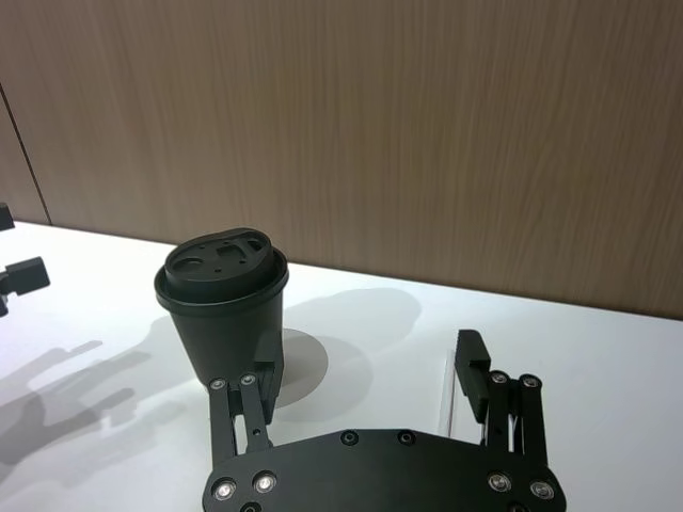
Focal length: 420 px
<question>which one is more distant point (434,152) or the thin white straw near (447,389)</question>
<answer>point (434,152)</answer>
<question>What's the distance from my viewpoint to point (56,381) in centimetres? Just the number.</question>
<answer>32.7</answer>
<question>Find the depth of point (498,392). In centimetres, please. Just the number.</question>
<answer>14.5</answer>
<question>Measure how much further back point (125,133) is relative to point (74,406). In centimetres, please. Just the number.</question>
<answer>18.4</answer>
<question>Is point (4,236) farther from the camera than point (306,478), or is it the other way around?</question>
<answer>point (4,236)</answer>
<question>Work out how far point (498,392) is from the thin white straw near (447,389). In centimetres, please. Just the number.</question>
<answer>18.1</answer>
